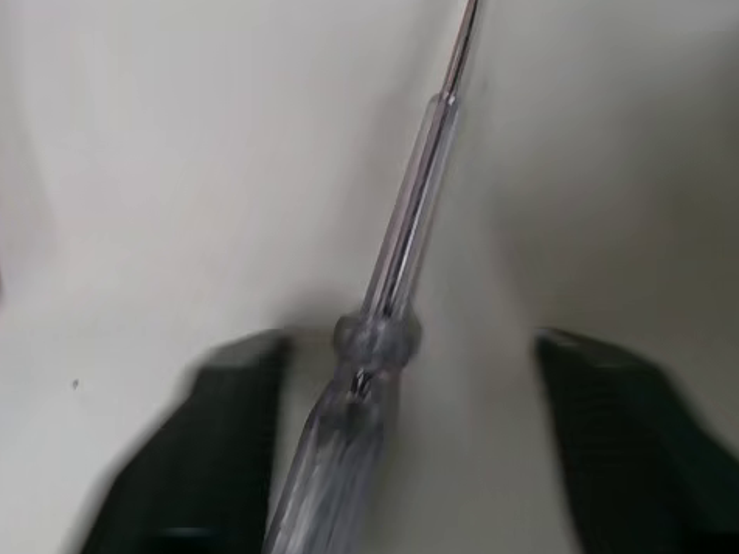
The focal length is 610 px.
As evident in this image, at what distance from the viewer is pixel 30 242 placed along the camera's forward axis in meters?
0.102

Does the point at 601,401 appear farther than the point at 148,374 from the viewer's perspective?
No

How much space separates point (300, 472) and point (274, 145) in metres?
0.055

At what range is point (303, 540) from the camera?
94 mm

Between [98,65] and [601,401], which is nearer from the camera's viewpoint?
[601,401]

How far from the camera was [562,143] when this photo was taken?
0.345ft

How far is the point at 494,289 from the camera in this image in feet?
0.337

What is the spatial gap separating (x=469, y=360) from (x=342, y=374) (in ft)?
0.069

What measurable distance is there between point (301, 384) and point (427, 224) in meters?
0.034

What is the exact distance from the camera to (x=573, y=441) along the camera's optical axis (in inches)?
3.49

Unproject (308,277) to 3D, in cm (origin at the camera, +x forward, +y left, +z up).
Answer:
(10.2, 1.0, 0.0)

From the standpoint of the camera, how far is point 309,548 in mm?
94

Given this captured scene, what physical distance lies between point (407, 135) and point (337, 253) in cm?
2.3

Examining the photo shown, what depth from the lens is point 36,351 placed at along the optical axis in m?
0.101

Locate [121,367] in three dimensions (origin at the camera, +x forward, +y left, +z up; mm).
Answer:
(101, 41, -15)

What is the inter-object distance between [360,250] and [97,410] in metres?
0.051

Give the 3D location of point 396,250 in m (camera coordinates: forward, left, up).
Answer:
(0.101, -0.004, 0.004)

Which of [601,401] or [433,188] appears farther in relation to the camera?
[433,188]

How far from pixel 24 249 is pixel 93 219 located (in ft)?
0.042

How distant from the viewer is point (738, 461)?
0.069 meters

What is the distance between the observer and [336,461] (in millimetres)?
98
